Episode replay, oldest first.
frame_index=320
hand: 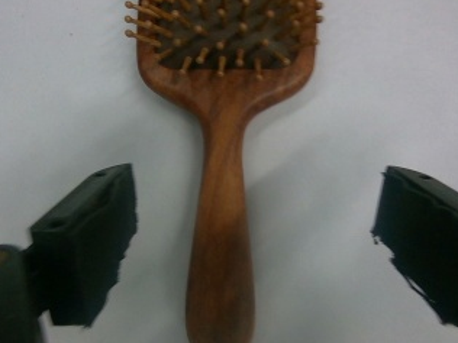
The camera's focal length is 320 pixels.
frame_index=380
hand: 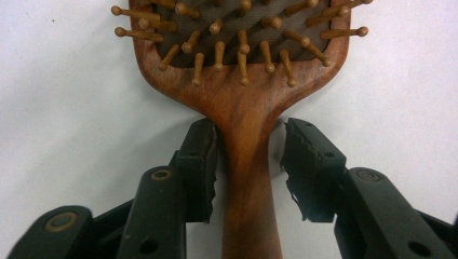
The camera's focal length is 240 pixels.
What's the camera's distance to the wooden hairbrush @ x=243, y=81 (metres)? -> That's 0.069 m.
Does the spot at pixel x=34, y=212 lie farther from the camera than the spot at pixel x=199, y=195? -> yes
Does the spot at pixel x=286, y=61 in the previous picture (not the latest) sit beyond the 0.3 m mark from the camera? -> no
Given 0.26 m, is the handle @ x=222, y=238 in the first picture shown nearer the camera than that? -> yes
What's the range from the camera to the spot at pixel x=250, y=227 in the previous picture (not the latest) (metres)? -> That's 0.151 m.
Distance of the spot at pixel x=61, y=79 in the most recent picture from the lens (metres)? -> I'd say 0.104 m.
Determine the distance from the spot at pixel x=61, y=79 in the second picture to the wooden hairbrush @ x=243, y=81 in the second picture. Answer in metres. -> About 0.087 m, straight-line.
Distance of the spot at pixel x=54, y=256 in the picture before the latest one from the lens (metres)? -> Somewhere near 0.064 m.
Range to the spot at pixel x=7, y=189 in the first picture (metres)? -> Roughly 0.155 m from the viewpoint.
